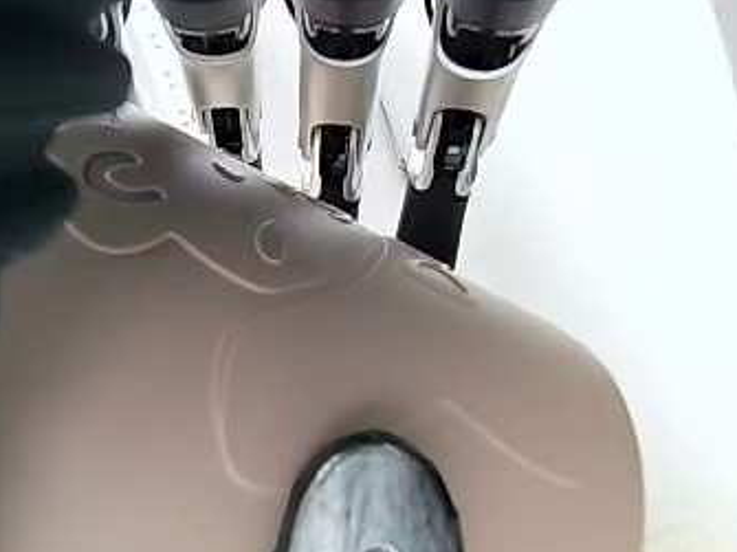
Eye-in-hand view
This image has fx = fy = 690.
**Question:** From where the camera stands, is the spot at (14, 495) or the spot at (183, 137) closer?
**Answer:** It's the spot at (14, 495).

**Question:** i need the depth for the spot at (390, 300)
**Answer:** Close to 9.9 cm.

**Question:** distance from camera to the spot at (133, 542)?
**Answer:** The spot at (133, 542) sits about 7.7 cm away.

